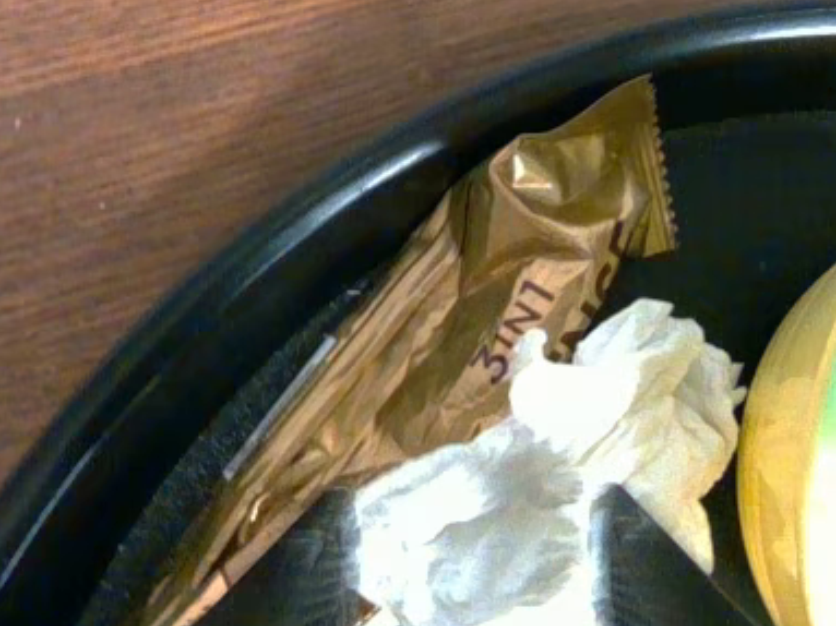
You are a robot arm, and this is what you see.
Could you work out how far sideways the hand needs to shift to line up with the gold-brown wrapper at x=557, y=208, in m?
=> Right 0.013 m
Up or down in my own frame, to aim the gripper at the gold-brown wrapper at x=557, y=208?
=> Up
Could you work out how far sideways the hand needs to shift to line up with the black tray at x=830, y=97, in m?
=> Right 0.072 m
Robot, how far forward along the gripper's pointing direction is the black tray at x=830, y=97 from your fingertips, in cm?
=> 7.5 cm
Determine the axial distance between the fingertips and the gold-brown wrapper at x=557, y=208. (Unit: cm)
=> 3.9 cm
